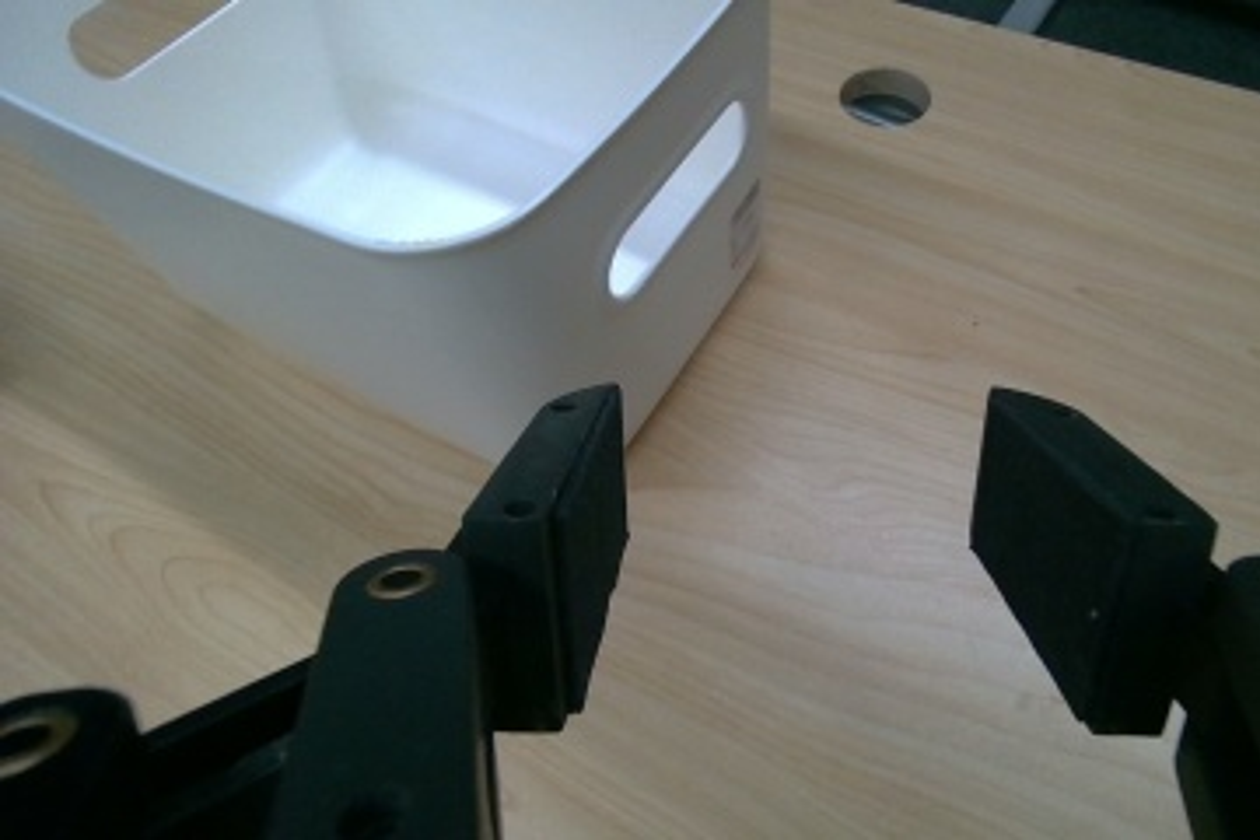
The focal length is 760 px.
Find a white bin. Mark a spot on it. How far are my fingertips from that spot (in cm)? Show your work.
Where the fingertips would meet: pixel (801, 464), depth ≈ 11.2 cm
White bin: pixel (435, 183), depth ≈ 39.0 cm
Forward = object depth - fingertip depth = 39.0 - 11.2 = 27.8 cm
Right of the fingertips ≈ -16.6 cm
Down from the fingertips ≈ -12.8 cm
Total distance = sqrt(forward^2 + right^2 + down^2) = sqrt(27.8^2 + (-16.6)^2 + (-12.8)^2) = 34.8 cm
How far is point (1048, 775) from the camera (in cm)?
24.9
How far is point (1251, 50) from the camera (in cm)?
142.9
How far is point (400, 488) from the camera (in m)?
0.309
